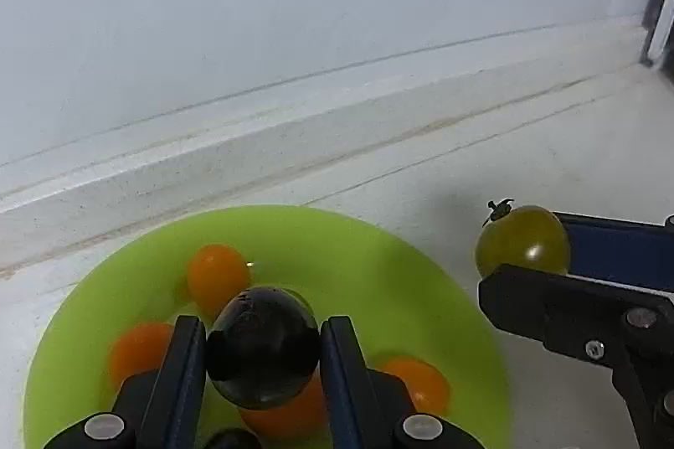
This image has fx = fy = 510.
In this photo, with respect to the dark round fruit seen at 260,355, does the green tomato seen at 526,234 appear left or right?
1. right
2. left
1. right
Is the 6.3 cm opening of the gripper too small for the dark round fruit seen at 260,355?
1. No
2. Yes
1. No
The green tomato seen at 526,234 stays where it is. Does the dark round fruit seen at 260,355 need to move up or down in the image to get there?
1. up
2. down
1. up
